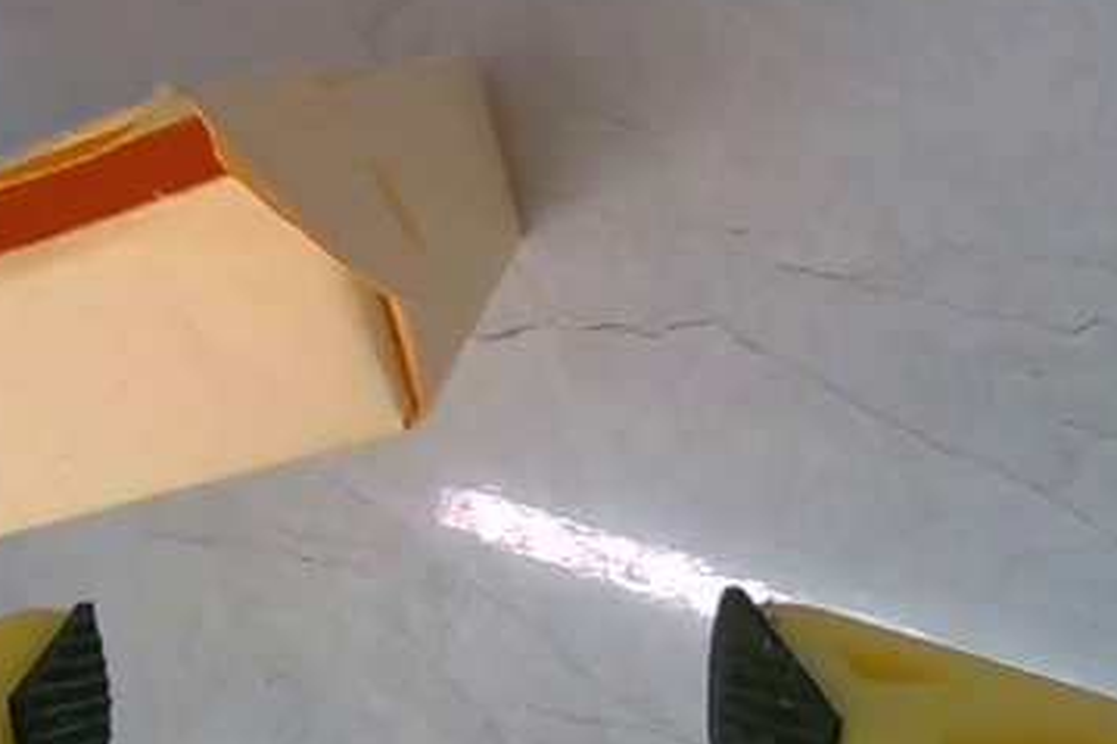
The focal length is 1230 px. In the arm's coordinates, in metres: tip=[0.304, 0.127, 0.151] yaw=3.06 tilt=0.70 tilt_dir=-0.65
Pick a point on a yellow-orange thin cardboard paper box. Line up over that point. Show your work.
Yellow-orange thin cardboard paper box: at (231, 281)
Going straight down, the gripper lands at: (890, 338)
Error right in the image ≈ -0.053 m
Error up in the image ≈ 0.020 m
Image right, in the arm's axes = (cos(yaw), sin(yaw)) = (cos(3.06), sin(3.06)) = (-0.997, 0.082)
Image up, in the arm's axes = (-sin(yaw), cos(yaw)) = (-0.082, -0.997)
Move = error right × image right + error up × image up = -0.053 × (-0.997, 0.082) + 0.020 × (-0.082, -0.997) = (0.051, -0.024) m
Target = tip + move = (0.304, 0.127) + (0.051, -0.024) = (0.355, 0.103) m
Distance to move = √(0.051² + (-0.024)²) = 0.056 m
Lined up before the move (within 0.02 m)? 0.056 ≥ 0.02, so no
